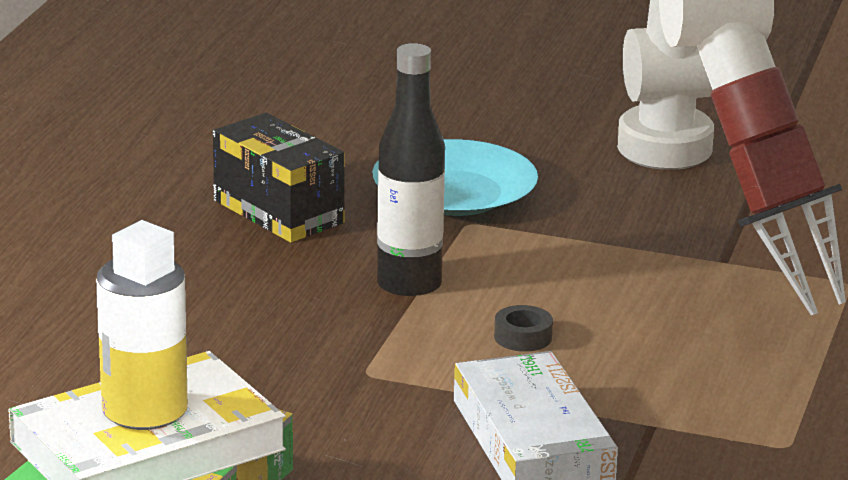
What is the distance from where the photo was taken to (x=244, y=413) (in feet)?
6.82

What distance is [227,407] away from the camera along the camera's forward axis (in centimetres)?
208.7

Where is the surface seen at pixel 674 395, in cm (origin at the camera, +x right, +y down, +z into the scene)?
(21.5, 13.3, 231.2)

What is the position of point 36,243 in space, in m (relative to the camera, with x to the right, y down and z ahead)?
(-0.366, 0.003, 2.545)

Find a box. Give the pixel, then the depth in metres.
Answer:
(533,419), 2.197 metres

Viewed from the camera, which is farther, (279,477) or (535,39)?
(535,39)

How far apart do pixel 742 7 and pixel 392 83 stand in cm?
70.5

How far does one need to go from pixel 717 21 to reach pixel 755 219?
0.17 metres

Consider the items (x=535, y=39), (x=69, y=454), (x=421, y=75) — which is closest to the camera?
(x=69, y=454)

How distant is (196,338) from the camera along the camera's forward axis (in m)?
2.39

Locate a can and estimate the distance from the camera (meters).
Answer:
[142,348], 2.017 meters

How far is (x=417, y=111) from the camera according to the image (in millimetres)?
2397

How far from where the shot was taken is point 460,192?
104.46 inches

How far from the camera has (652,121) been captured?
2.72m

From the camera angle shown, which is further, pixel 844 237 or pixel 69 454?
pixel 844 237

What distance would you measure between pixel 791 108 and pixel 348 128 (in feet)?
2.12

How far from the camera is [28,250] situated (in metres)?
2.53

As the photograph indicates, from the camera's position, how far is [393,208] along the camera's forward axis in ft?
7.97

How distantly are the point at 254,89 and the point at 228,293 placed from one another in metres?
0.47
